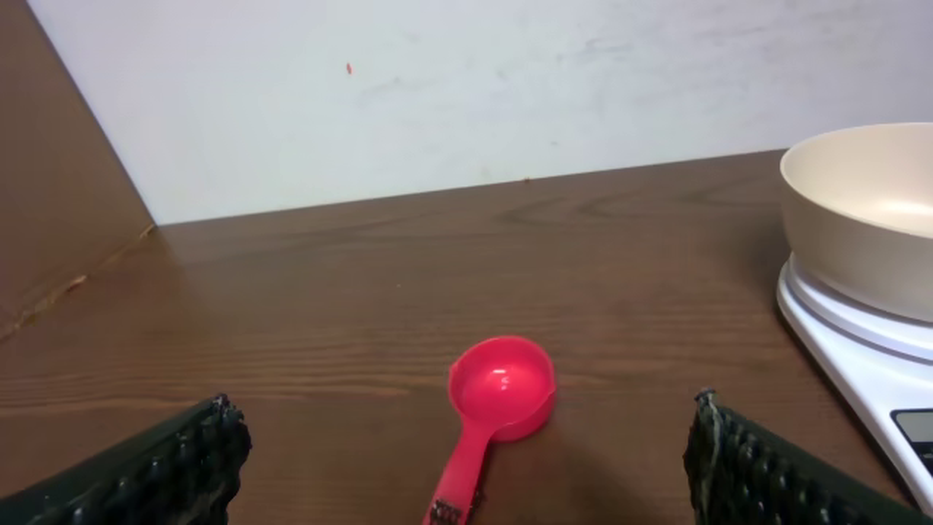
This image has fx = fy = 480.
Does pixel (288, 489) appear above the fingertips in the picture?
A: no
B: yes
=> A: no
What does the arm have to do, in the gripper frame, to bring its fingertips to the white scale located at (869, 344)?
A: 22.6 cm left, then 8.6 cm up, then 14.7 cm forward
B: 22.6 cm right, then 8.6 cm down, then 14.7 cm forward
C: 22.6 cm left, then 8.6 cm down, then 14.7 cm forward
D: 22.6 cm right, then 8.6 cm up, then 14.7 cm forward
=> B: 22.6 cm right, then 8.6 cm down, then 14.7 cm forward
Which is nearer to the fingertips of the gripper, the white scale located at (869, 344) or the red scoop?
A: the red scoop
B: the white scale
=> A: the red scoop
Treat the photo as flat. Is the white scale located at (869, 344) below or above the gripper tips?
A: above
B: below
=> A: above
